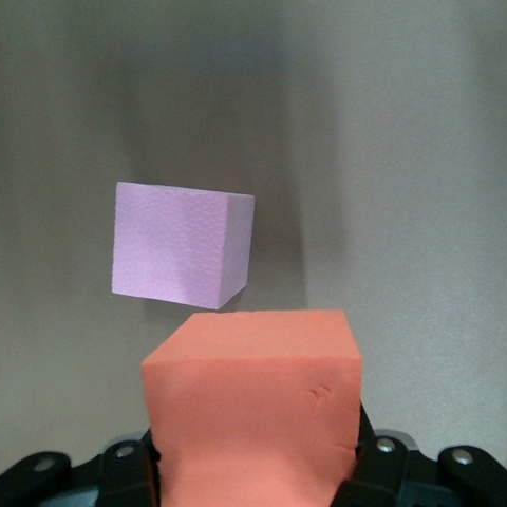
Between the orange block seen at 255,401 and the lone pink block seen at 181,243, what's closest to the camera?
The orange block.
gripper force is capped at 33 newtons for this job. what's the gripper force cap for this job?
the gripper force is capped at 33 newtons.
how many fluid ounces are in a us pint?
there are 16 us fluid ounces in a us pint.
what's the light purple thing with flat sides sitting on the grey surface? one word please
block
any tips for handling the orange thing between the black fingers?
keep a gentle, even grip on its sides so it doesn't slip or get dented.
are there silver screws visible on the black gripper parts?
yes, there are silver screws on the black parts.
200 mm of clearance, enough for the lone pink block seen at 181,243? Write 1 for yes and 0 for no.
1
